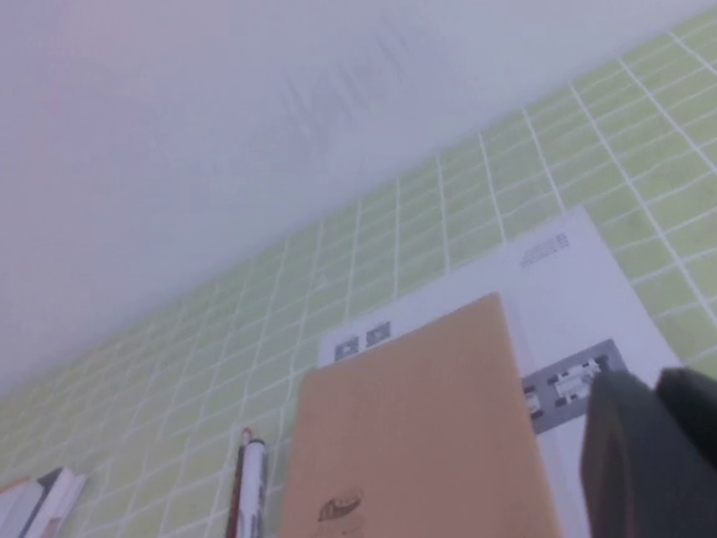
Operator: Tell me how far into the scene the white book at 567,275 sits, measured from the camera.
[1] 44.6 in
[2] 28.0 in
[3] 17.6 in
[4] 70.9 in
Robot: 3
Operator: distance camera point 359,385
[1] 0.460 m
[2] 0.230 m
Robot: 1
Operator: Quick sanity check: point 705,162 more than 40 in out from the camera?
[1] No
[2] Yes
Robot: 1
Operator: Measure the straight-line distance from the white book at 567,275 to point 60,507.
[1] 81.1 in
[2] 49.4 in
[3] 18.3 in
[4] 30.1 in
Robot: 3
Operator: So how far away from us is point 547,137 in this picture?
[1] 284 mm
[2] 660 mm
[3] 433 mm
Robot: 2
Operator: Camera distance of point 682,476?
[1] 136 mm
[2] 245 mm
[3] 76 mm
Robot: 3
